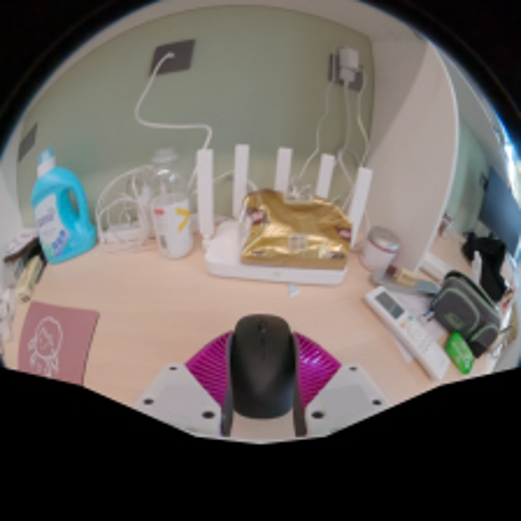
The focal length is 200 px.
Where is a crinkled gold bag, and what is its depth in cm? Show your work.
Location: (273, 231)
Edges: (242, 226), (348, 233)
Size in the image = √((348 - 242)² + (233 - 226)²) = 106 px
True size ≈ 14.9 cm
Distance from the camera = focal length × true size / size in the image = 200 × 14.9 / 106 = 28.1 cm
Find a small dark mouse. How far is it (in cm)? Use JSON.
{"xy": [263, 387], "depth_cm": 10.4}
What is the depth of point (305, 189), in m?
0.389
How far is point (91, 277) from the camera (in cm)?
27.8
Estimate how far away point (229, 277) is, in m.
0.314
